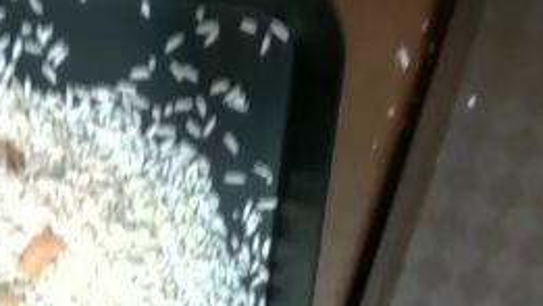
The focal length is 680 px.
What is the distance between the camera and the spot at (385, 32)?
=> Roughly 23 cm from the viewpoint.
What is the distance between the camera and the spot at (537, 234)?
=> Roughly 24 cm from the viewpoint.
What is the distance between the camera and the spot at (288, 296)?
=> Roughly 23 cm from the viewpoint.
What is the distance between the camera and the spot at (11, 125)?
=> Roughly 22 cm from the viewpoint.
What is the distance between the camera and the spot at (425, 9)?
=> Roughly 23 cm from the viewpoint.
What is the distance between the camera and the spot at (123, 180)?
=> Roughly 22 cm from the viewpoint.
